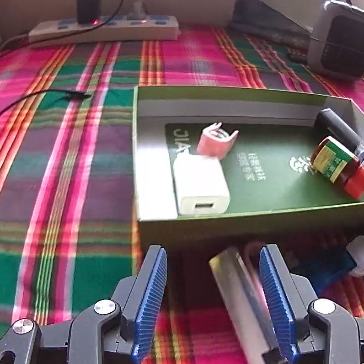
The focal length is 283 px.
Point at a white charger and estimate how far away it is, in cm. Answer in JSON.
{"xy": [200, 186], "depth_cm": 18.4}
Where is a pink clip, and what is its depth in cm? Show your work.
Location: (216, 139)
Endpoints: (201, 134), (230, 148)
Size in the image = √((230 - 201)² + (148 - 134)²) = 32 px
Real size ≈ 2.5 cm
Distance = focal length · real size / size in the image = 283 · 2.5 / 32 = 22.1 cm
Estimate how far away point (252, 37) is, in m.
0.504
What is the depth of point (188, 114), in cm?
26.6
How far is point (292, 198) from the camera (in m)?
0.219
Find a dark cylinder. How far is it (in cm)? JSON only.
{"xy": [341, 130], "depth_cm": 25.7}
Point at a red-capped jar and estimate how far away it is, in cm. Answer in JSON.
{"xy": [340, 164], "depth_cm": 21.9}
